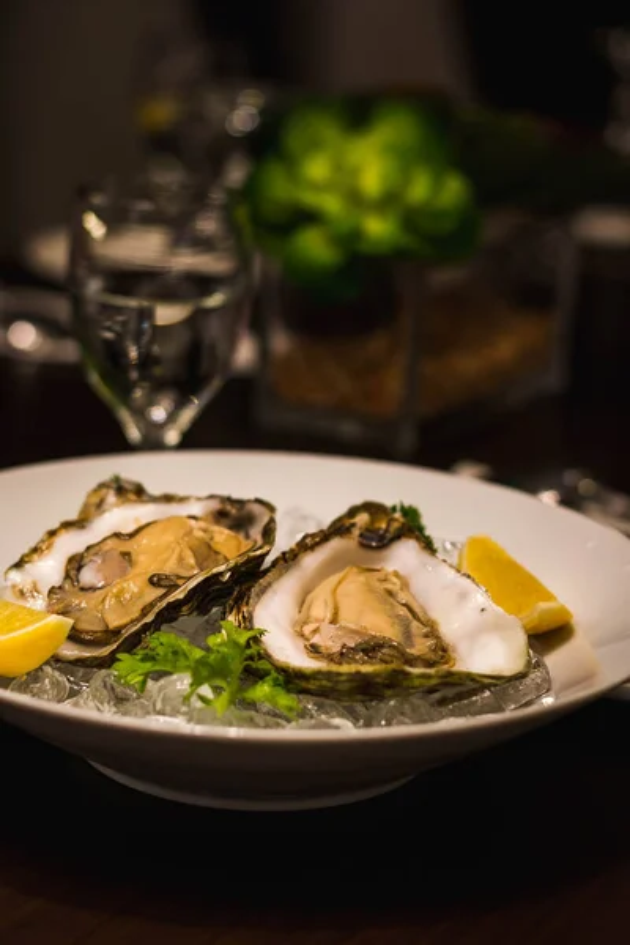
Measured across, the stemmed water glass seen at 158,303 comes to 7.9 cm.
Between the yellow lemon slice seen at 512,586 and the green frisée lettuce seen at 211,668, the one that lies farther from the camera is the yellow lemon slice.
The physical width of the raw oyster seen at 377,613 comes out to 6.2 cm.
The camera's distance to the raw oyster seen at 377,613 comes out to 73.2 cm.
The depth of the stemmed water glass seen at 158,303 is 94.1 cm.
Judging from the image, the raw oyster seen at 377,613 is about 9.8 cm long.
The real-world distance between the stemmed water glass seen at 158,303 and the raw oyster seen at 377,613 is approximately 25.8 cm.
